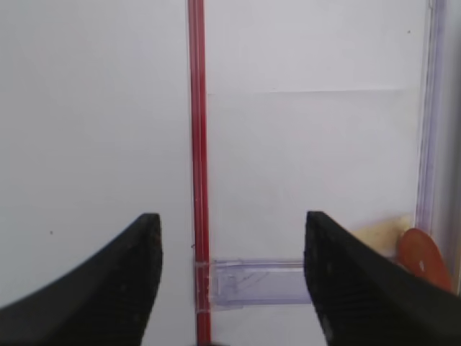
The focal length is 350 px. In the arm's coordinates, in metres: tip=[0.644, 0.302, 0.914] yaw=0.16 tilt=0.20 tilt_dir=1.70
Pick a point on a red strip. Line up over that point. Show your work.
Red strip: at (200, 137)
Where the gripper would land: (229, 162)
Error right in the picture ≈ -0.020 m
Error up in the picture ≈ 0.018 m
Picture right, in the arm's axes = (cos(yaw), sin(yaw)) = (cos(0.16), sin(0.16)) = (0.987, 0.159)
Picture up, in the arm's axes = (-sin(yaw), cos(yaw)) = (-0.159, 0.987)
Move = error right × picture right + error up × picture up = -0.020 × (0.987, 0.159) + 0.018 × (-0.159, 0.987) = (-0.023, 0.015) m
Goal = tip + move = (0.644, 0.302) + (-0.023, 0.015) = (0.621, 0.317) m
Distance to move = √((-0.023)² + 0.015²) = 0.027 m
Lined up to begin with (within 0.02 m)? 0.027 ≥ 0.02, so no
